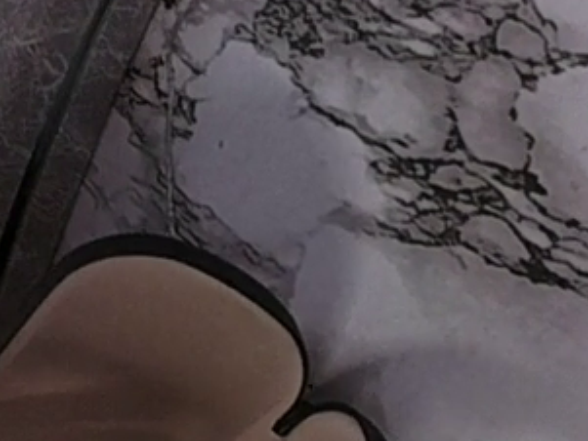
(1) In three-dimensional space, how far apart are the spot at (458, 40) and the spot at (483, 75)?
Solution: About 1.1 cm.
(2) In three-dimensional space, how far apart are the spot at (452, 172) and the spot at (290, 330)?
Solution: About 4.8 cm.
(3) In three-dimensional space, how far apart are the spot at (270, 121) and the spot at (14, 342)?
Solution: About 8.1 cm.
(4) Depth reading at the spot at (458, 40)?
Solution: About 14.5 cm.
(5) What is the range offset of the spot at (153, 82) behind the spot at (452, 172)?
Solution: About 4.7 cm.
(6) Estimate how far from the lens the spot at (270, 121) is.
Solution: About 16.7 cm.
